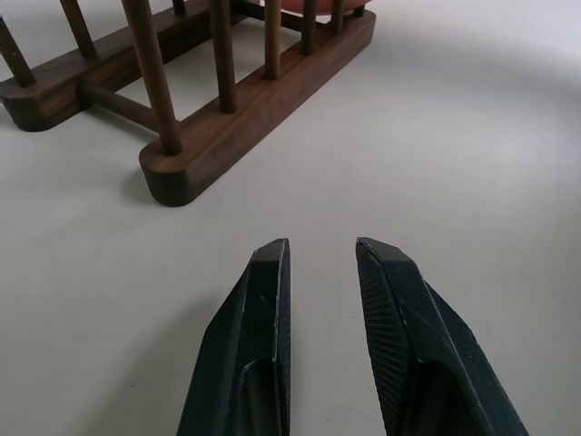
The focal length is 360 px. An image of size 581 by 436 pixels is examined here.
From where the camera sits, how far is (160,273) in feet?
0.442

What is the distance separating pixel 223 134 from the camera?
0.161 m

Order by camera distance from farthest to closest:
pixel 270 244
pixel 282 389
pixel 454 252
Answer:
1. pixel 454 252
2. pixel 270 244
3. pixel 282 389

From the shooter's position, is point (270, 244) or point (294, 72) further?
point (294, 72)

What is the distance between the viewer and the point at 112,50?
0.668 ft

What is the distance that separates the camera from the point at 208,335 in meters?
0.066

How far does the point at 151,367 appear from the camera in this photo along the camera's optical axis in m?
0.112

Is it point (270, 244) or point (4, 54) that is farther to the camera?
point (4, 54)

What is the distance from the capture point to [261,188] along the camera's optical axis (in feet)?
0.551

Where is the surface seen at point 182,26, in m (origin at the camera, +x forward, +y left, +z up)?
(0.235, 0.072, 0.128)

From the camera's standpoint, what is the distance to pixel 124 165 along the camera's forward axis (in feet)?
0.565

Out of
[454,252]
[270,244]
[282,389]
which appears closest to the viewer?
[282,389]

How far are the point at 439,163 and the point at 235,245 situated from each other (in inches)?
4.39

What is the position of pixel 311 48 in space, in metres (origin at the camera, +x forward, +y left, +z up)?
(0.209, -0.012, 0.100)

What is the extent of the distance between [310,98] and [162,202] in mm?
113

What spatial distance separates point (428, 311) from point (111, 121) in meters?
0.191

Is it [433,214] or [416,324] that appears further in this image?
[433,214]

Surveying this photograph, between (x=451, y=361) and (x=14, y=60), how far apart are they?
0.220 m

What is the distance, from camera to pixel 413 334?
0.063m

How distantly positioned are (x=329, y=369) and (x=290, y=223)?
63mm

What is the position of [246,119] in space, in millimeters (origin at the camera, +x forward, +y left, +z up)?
(172, 21, 48)

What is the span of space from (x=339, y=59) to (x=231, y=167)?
11.6 cm

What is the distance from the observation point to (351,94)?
22.2 centimetres
